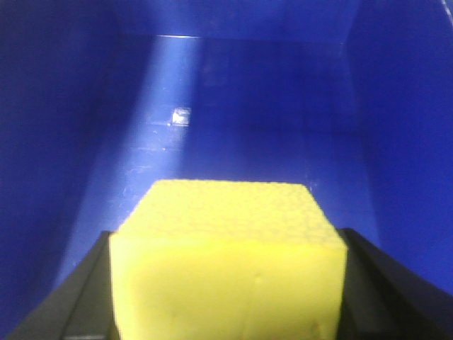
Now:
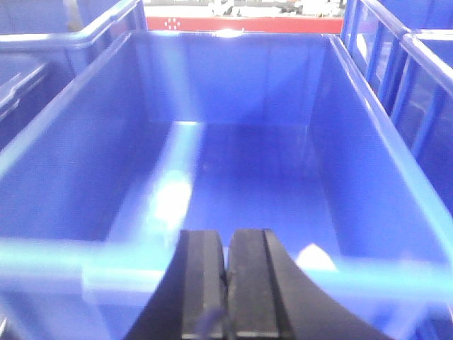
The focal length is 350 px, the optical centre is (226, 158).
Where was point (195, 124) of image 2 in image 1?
[187, 39]
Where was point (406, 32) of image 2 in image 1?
out of view
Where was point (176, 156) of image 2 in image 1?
[162, 92]
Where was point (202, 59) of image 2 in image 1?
out of view
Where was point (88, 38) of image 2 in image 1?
out of view
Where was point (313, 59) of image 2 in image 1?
out of view
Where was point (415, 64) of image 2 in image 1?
out of view
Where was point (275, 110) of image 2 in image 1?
[301, 19]
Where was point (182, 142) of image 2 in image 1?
[170, 69]
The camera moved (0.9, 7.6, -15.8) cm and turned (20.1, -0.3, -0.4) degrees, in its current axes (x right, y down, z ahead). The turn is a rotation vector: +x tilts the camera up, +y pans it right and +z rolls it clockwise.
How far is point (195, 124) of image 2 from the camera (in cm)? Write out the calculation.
Match in image 1: (187, 39)
Lens distortion: small
Without the rotation = (187, 39) rotated by (-20.1, 0.3, 0.4) degrees = (191, 166)
Shift in y = 166 - 124 = 42 px
Pixels from centre = 166 - 158 = 8 px
Depth = (focal length * move down - pixels from centre * move ahead) / shift = (350 * 7.6 - 8 * (-15.8)) / 42 = (2660 - (-126.4)) / 42 = 2786.4 / 42 = 66.3 cm
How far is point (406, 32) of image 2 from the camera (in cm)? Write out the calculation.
Match in image 1: out of view, so can't triangulate
Estimated depth ≈ 60.5 cm
